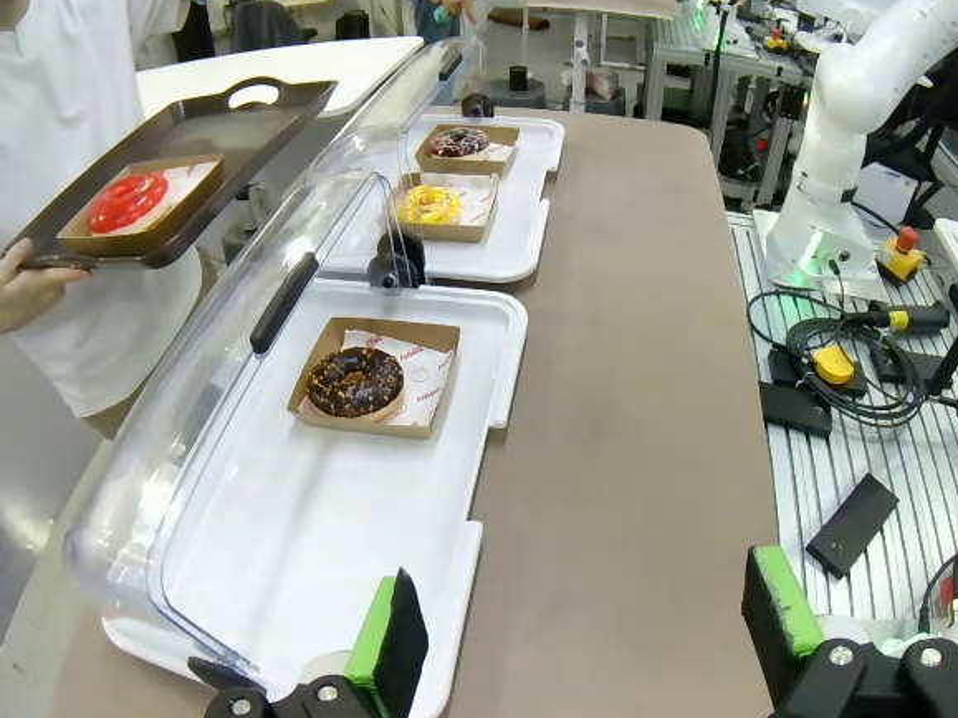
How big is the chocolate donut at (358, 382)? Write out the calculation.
Physical size ~ 9.1 cm
Edges: (308, 382), (402, 382)
Size in pixels = 402 - 308 = 94 px
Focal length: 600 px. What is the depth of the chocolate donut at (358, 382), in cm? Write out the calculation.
Depth = focal length * physical size / size in pixels = 600 * 9.1 / 94 = 58.1 cm
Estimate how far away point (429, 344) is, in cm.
60.6
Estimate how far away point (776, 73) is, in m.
1.878
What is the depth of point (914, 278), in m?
0.962
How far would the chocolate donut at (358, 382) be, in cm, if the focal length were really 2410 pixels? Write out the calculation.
Depth = focal length * physical size / size in pixels = 2410 * 9.1 / 94 = 233.3 cm
